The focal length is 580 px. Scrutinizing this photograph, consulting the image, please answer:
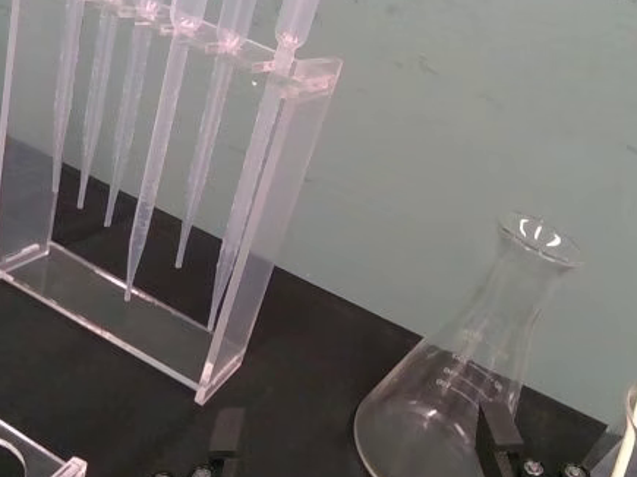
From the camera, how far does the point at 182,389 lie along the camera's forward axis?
1.039 feet

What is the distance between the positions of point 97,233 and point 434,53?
385 mm

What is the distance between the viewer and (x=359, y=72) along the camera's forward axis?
0.636 meters

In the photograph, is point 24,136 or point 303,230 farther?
point 303,230

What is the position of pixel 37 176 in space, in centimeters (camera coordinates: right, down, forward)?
(-16.2, -3.6, 33.2)

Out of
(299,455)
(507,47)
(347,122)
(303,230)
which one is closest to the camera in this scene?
(299,455)

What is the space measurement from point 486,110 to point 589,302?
9.36 inches

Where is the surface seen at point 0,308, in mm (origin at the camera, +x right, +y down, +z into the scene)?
(-179, 39, 326)

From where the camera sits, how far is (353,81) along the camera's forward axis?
642mm

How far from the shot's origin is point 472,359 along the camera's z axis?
275mm

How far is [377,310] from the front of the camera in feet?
2.342

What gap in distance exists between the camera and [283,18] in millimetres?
246

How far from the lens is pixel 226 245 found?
0.294 m

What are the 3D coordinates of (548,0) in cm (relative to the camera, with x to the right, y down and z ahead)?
(22.2, -23.0, 54.5)

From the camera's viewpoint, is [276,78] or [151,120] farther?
[151,120]

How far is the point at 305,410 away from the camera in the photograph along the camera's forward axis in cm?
33.2

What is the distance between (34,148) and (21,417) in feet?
0.471

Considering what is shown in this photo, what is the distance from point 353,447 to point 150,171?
0.184 metres

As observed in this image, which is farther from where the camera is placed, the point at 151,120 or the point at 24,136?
the point at 151,120

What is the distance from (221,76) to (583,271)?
497 mm

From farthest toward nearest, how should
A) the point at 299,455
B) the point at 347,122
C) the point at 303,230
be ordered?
the point at 303,230, the point at 347,122, the point at 299,455

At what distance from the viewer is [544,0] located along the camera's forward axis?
0.547 m

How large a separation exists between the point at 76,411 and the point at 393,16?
0.494 m
